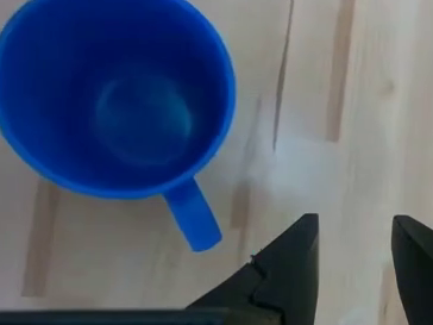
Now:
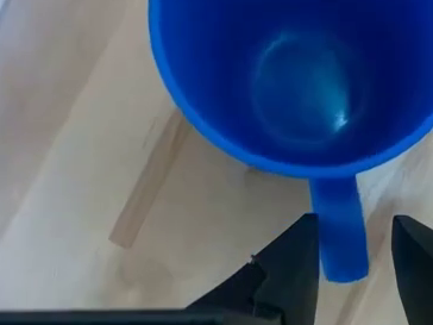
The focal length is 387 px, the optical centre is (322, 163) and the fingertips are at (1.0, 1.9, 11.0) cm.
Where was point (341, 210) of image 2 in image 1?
[192, 205]
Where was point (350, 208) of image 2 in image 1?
[197, 201]
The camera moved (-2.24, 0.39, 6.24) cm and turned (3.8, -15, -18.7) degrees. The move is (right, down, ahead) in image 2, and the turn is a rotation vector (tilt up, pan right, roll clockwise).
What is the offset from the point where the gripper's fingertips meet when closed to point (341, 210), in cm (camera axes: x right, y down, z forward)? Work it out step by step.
Match in image 1: (192, 205)
Lens distortion: small
Corrected for the turn = (192, 205) rotated by (-3.8, 15, 18.7) degrees = (286, 202)
Shift in x = 286 − 341 = -55 px
Pixels from centre = 286 − 322 = -36 px
Depth = (focal length × move right − pixels from centre × move ahead) / shift = (387 × (-2.24) − (-36) × 6.24) / (-55) = (-866.88 − (-224.64)) / (-55) = -642.24 / (-55) = 11.7 cm
Right of the camera = (x − centre x) × depth / focal length = (341 − 322) × 11.7 / 387 = 0.6 cm
Down from the camera = (y − centre y) × depth / focal length = (210 − 163) × 11.7 / 387 = 1.4 cm
From the fingertips = (right, down, depth) − fingertips = (0.6, 1.4, 11.7) − (1.0, 1.9, 11.0) = (-0.4, -0.5, 0.7) cm
Is that point where the fingertips would close? maybe
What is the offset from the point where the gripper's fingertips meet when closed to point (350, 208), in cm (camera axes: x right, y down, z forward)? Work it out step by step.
Match in image 1: (197, 201)
Lens distortion: small
Corrected for the turn = (197, 201) rotated by (-3.8, 15, 18.7) degrees = (291, 200)
Shift in x = 291 − 350 = -59 px
Pixels from centre = 291 − 322 = -31 px
Depth = (focal length × move right − pixels from centre × move ahead) / shift = (387 × (-2.24) − (-31) × 6.24) / (-59) = (-866.88 − (-193.44)) / (-59) = -673.44 / (-59) = 11.4 cm
Right of the camera = (x − centre x) × depth / focal length = (350 − 322) × 11.4 / 387 = 0.8 cm
Down from the camera = (y − centre y) × depth / focal length = (208 − 163) × 11.4 / 387 = 1.3 cm
From the fingertips = (right, down, depth) − fingertips = (0.8, 1.3, 11.4) − (1.0, 1.9, 11.0) = (-0.2, -0.6, 0.4) cm
Is that point where the fingertips would close? maybe
